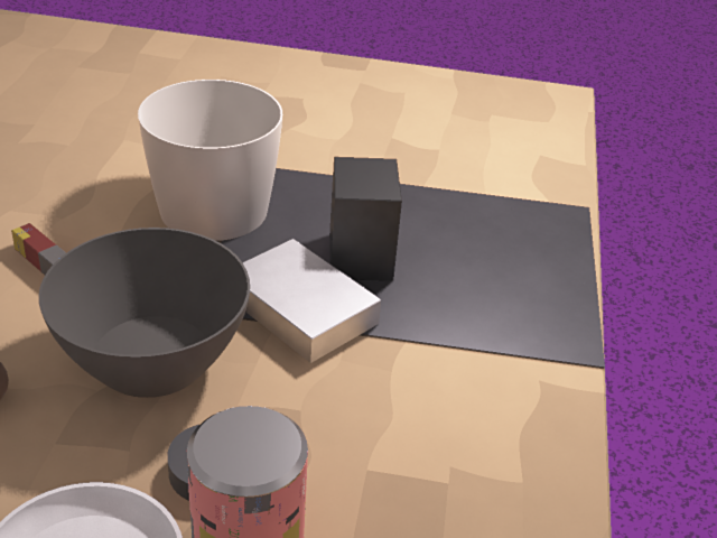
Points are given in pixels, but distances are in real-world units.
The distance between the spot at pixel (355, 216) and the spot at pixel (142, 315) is 203 millimetres.
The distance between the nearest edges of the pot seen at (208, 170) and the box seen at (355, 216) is 56 millimetres.
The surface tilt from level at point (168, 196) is 82°.
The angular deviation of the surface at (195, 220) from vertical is 9°.
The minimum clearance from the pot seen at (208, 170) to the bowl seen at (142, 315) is 80 millimetres.
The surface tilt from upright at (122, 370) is 18°.
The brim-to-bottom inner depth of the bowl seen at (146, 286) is 69 millimetres.
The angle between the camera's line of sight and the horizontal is 37°.
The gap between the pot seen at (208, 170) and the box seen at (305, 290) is 58 millimetres.
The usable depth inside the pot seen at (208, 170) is 108 millimetres.
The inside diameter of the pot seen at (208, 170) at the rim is 131 millimetres.
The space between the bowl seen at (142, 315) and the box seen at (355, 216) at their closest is 107 millimetres.
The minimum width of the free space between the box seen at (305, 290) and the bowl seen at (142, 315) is 31 millimetres.
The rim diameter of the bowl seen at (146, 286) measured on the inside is 157 millimetres.
